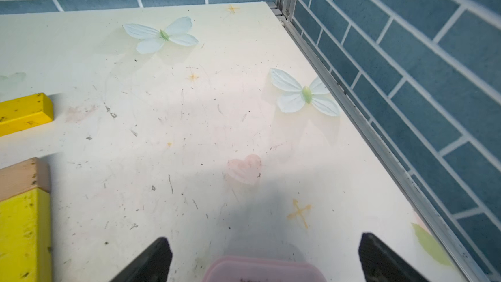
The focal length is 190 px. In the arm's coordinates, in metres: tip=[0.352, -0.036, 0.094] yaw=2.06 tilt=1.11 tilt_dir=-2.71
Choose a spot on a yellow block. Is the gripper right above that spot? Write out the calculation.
Yellow block: pixel (33, 109)
Spot straight below the gripper: (253, 257)
Error right in the picture ≈ -0.226 m
Error up in the picture ≈ 0.117 m
Picture right, in the arm's axes = (cos(yaw), sin(yaw)) = (cos(2.06), sin(2.06)) = (-0.470, 0.883)
Picture up, in the arm's axes = (-sin(yaw), cos(yaw)) = (-0.883, -0.470)
Move = error right × picture right + error up × picture up = -0.226 × (-0.470, 0.883) + 0.117 × (-0.883, -0.470) = (0.003, -0.255) m
New position = tip + move = (0.352, -0.036) + (0.003, -0.255) = (0.355, -0.291) m
Length of the move = √(0.003² + (-0.255)²) = 0.255 m
Lined up (within 0.02 m)? 0.255 ≥ 0.02, so no
